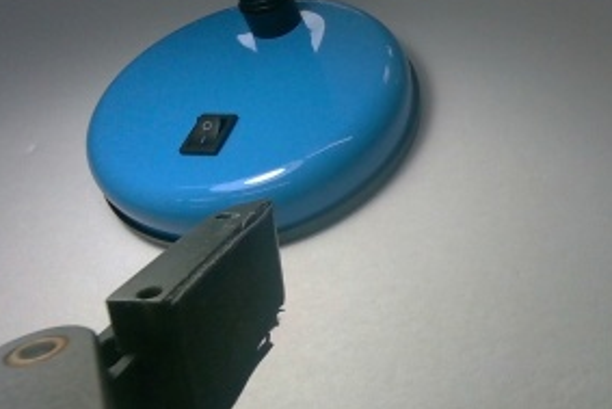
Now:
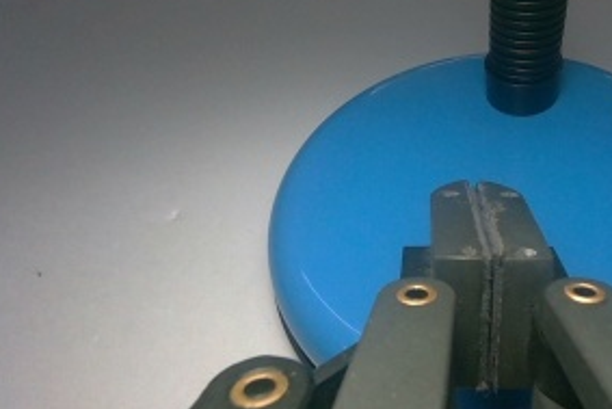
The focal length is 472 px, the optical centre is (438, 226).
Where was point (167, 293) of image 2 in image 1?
[26, 195]
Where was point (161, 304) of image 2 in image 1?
[21, 202]
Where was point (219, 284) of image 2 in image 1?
[65, 184]
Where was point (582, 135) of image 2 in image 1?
[305, 42]
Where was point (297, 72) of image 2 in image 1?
[132, 41]
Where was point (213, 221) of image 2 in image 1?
[61, 148]
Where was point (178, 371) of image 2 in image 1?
[33, 237]
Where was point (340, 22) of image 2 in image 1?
[171, 1]
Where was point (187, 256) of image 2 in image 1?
[41, 171]
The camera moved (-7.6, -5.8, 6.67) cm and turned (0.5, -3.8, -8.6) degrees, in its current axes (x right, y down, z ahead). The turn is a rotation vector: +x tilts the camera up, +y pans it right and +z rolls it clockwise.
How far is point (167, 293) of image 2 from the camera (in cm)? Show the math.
Match in image 1: (26, 195)
Lens distortion: small
Corrected for the turn = (26, 195) rotated by (-0.5, 3.8, 8.6) degrees = (87, 145)
Shift in y = 145 - 293 = -148 px
Pixels from centre = 145 - 226 = -81 px
Depth = (focal length · move down - pixels from centre · move ahead) / shift = (472 · (-5.8) - (-81) · 6.67) / (-148) = (-2737.6 - (-540.27)) / (-148) = -2197.33 / (-148) = 14.8 cm
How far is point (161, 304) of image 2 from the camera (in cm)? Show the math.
Match in image 1: (21, 202)
Lens distortion: small
Corrected for the turn = (21, 202) rotated by (-0.5, 3.8, 8.6) degrees = (81, 151)
Shift in y = 151 - 304 = -153 px
Pixels from centre = 151 - 226 = -75 px
Depth = (focal length · move down - pixels from centre · move ahead) / shift = (472 · (-5.8) - (-75) · 6.67) / (-153) = (-2737.6 - (-500.25)) / (-153) = -2237.35 / (-153) = 14.6 cm
